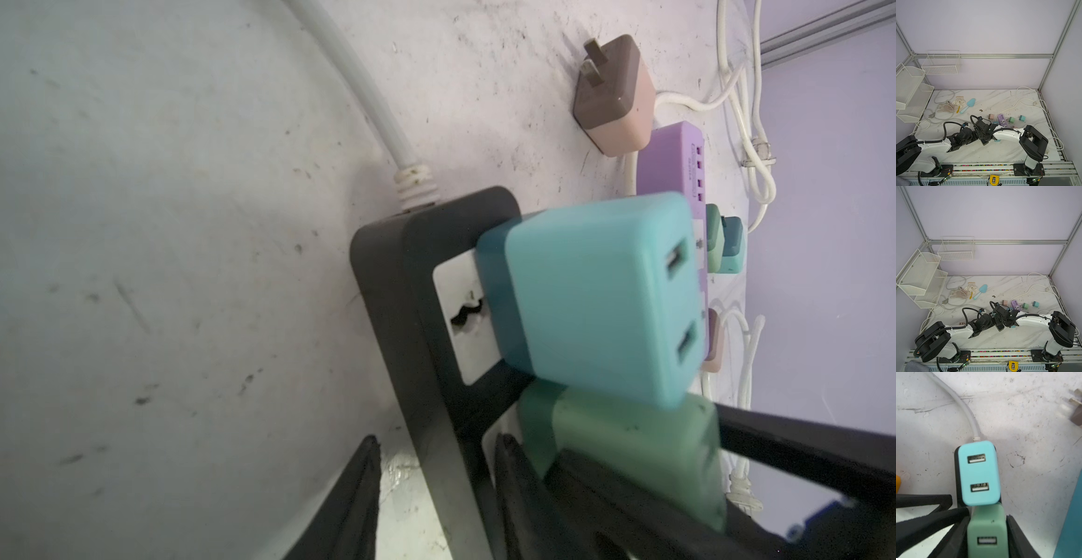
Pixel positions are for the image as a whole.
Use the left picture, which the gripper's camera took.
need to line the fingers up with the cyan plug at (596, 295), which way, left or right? Should be right.
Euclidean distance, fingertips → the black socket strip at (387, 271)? 0.054 metres, roughly.
